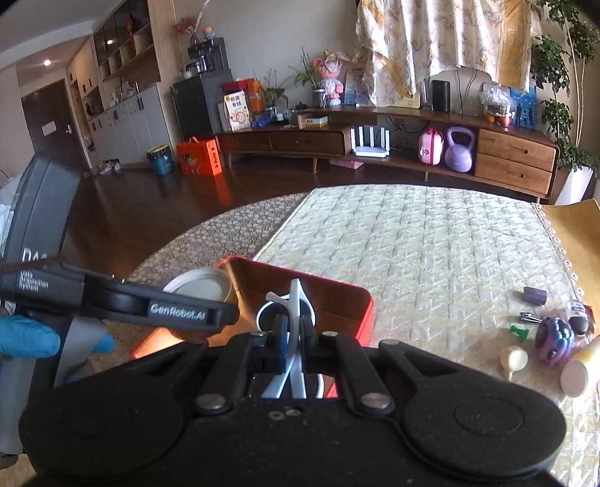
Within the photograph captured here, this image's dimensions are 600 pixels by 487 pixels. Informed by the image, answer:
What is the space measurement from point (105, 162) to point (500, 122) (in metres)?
4.963

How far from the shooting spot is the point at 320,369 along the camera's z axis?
0.094 meters

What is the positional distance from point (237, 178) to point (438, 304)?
2034 mm

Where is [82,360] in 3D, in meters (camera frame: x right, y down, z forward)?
(-0.139, 0.069, 0.136)

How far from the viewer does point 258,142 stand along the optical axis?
2009 mm

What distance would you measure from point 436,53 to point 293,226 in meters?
1.572

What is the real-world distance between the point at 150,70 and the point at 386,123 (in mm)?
2589

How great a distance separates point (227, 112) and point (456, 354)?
2.290 meters

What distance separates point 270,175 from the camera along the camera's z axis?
2.052 metres

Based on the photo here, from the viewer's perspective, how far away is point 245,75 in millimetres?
2043

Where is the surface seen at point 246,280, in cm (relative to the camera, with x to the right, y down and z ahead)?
(-5.9, 3.0, 34.4)

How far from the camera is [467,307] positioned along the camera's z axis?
29.1 centimetres

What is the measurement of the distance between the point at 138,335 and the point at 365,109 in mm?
1742

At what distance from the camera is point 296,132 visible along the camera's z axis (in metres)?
1.796

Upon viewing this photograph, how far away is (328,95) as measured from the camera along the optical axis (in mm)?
1708

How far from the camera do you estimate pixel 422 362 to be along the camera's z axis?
73 mm

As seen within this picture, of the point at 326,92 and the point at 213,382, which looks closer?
the point at 213,382

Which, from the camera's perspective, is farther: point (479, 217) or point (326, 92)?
point (326, 92)

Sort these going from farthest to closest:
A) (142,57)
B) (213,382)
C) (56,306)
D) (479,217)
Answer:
(142,57) → (479,217) → (56,306) → (213,382)

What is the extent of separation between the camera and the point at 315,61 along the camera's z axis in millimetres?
1649

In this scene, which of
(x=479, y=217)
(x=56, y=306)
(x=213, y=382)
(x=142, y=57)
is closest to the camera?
(x=213, y=382)

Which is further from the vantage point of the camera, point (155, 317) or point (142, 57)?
point (142, 57)

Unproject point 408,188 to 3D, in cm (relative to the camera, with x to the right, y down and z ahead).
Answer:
(24.3, -14.2, 54.7)
